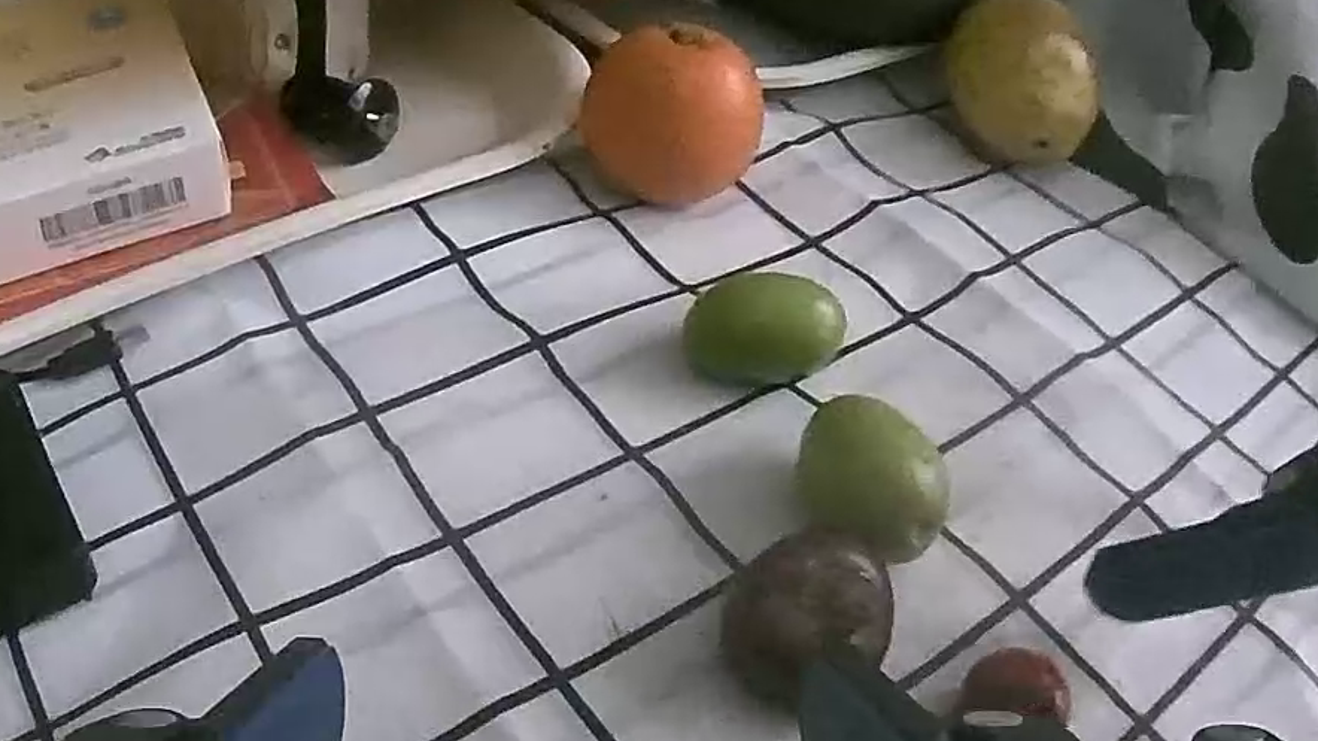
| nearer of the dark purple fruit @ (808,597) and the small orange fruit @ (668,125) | dark purple fruit |
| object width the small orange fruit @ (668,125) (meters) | 0.050 |
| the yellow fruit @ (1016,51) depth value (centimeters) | 32.6 |
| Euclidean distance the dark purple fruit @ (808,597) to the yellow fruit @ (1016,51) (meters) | 0.221 |
